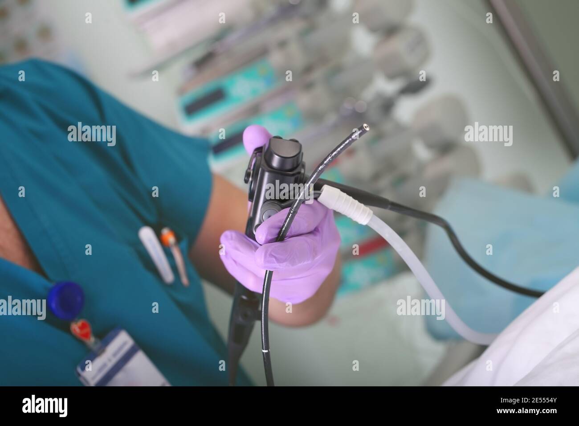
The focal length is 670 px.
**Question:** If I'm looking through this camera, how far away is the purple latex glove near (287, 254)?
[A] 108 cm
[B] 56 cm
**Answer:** B

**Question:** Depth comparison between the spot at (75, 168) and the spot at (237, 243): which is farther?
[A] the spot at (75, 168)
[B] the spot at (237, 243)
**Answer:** A

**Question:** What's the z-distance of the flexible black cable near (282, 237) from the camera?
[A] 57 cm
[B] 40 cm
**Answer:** A

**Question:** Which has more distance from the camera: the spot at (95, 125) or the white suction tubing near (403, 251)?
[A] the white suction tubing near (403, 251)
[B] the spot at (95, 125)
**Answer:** B

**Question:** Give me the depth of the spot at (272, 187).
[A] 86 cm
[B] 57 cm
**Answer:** B

